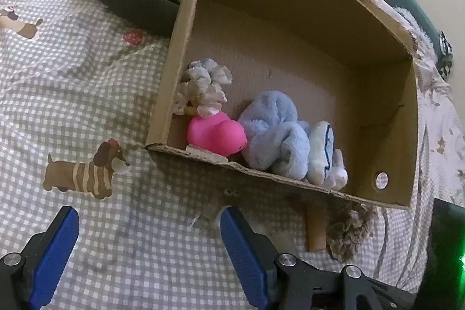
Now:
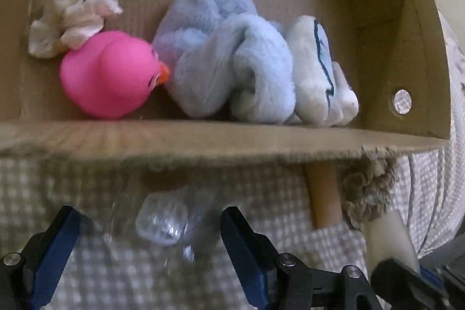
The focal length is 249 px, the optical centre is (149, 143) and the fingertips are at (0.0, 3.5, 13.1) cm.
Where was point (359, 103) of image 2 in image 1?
[348, 178]
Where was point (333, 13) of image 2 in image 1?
[346, 114]
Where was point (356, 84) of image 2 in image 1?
[350, 165]
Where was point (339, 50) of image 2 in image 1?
[343, 142]
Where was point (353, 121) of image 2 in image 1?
[344, 189]
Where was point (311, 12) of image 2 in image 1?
[330, 115]
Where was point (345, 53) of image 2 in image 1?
[347, 144]
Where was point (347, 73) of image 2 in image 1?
[345, 158]
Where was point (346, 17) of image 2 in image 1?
[354, 117]
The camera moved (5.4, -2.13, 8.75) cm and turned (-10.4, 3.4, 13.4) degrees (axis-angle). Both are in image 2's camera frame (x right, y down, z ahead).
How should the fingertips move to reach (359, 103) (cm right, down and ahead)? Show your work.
Same point in image 1: (348, 178)
Lens distortion: too large to triangulate
Depth by eye: about 15.0 cm
Right of the camera: about 17.5 cm
Down from the camera: about -3.3 cm
From the fingertips = (right, down, depth) - fingertips = (17.5, -3.3, 15.0) - (0.0, 3.5, 13.1) = (17.5, -6.8, 1.9) cm
Between the fingers? no
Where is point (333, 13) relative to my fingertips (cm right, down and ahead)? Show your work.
Same point in image 1: (346, 114)
Lens distortion: too large to triangulate
Depth by eye: about 14.6 cm
Right of the camera: about 15.5 cm
Down from the camera: about -10.9 cm
From the fingertips = (right, down, depth) - fingertips = (15.5, -10.9, 14.6) - (0.0, 3.5, 13.1) = (15.5, -14.4, 1.5) cm
Between the fingers? no
